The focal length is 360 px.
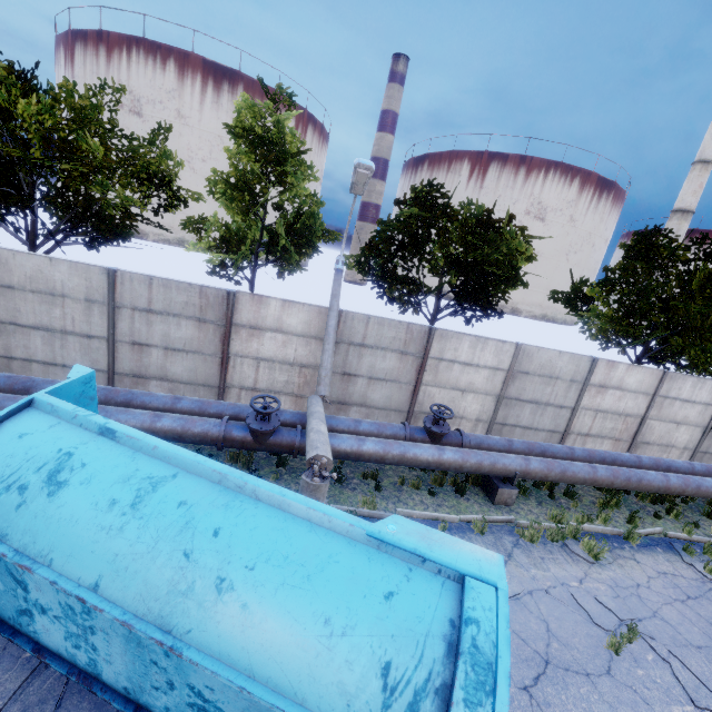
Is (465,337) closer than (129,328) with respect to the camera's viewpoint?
No

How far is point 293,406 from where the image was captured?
10828mm

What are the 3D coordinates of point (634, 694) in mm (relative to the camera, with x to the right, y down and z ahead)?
(4134, 5025, 5281)

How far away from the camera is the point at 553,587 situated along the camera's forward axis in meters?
6.91

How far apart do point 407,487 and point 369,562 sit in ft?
20.0

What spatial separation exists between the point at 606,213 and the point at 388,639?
9677 cm

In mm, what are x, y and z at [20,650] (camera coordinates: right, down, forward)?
(-3960, 3474, 4203)

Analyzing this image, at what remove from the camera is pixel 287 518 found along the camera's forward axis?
3518 millimetres

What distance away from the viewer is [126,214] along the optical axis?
13477 mm

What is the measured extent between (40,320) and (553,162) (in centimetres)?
8502

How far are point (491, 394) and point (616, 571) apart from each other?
5338 mm

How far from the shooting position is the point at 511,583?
6691 millimetres

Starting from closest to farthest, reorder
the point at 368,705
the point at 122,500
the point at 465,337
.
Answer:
the point at 368,705 < the point at 122,500 < the point at 465,337

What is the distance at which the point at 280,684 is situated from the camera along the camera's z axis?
8.96 ft

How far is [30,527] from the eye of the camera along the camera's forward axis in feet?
11.2

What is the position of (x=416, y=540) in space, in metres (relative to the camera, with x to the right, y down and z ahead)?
(0.58, 1.76, 3.40)

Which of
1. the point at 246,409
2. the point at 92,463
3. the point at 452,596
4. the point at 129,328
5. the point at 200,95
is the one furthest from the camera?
the point at 200,95

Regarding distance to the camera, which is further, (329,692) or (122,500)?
(122,500)

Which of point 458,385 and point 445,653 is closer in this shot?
point 445,653

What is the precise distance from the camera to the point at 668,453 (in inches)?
531

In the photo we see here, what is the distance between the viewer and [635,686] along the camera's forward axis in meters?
5.39

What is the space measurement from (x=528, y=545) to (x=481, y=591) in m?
6.01

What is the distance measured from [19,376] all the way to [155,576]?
7.43m
